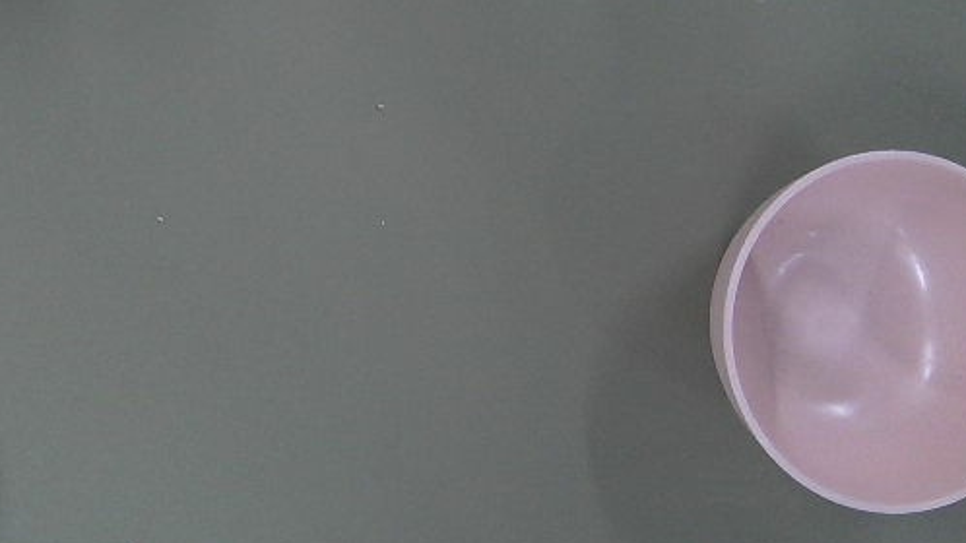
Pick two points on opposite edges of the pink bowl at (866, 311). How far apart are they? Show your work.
Real size ~ 13.5 cm
Edges: (867, 154), (867, 509)
Apparent size = 509 - 154 = 355 px
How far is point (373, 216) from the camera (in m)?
0.369
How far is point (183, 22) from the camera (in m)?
0.364
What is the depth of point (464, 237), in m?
0.372
